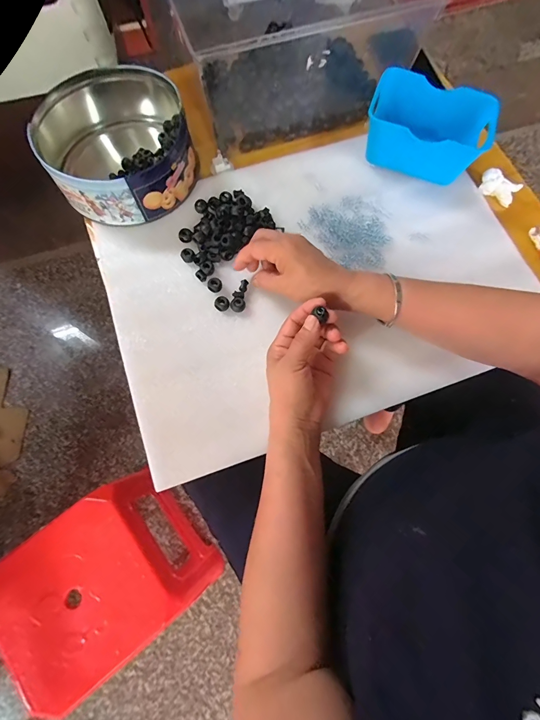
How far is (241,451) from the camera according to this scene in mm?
365

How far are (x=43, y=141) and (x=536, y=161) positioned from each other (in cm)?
143.8

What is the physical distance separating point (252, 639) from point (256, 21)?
186.4 cm

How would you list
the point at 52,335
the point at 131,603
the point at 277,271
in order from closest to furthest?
the point at 277,271 < the point at 131,603 < the point at 52,335

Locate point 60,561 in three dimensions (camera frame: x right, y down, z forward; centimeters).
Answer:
(-34.4, 33.1, 55.1)

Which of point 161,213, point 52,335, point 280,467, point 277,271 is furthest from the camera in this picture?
point 52,335

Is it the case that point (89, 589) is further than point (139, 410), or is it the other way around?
point (89, 589)

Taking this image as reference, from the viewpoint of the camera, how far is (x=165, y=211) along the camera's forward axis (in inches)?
17.69

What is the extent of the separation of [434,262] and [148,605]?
657 millimetres

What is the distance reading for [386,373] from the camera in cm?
39.6

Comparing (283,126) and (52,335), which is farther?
(52,335)

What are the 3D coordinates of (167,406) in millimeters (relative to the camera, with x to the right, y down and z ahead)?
(-110, 49, 360)

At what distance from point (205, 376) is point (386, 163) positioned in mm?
379

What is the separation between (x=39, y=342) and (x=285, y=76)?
0.912m

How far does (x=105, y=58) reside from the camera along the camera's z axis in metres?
0.739

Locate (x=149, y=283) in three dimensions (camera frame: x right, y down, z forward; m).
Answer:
(-0.151, -0.096, 0.419)

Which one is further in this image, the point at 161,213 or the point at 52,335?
the point at 52,335

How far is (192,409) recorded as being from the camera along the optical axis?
365 millimetres

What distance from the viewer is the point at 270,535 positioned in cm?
31.1

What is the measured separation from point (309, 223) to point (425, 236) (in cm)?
15.6

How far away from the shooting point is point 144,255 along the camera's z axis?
43.2 centimetres

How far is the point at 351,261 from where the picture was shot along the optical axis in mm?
428

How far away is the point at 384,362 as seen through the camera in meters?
0.400
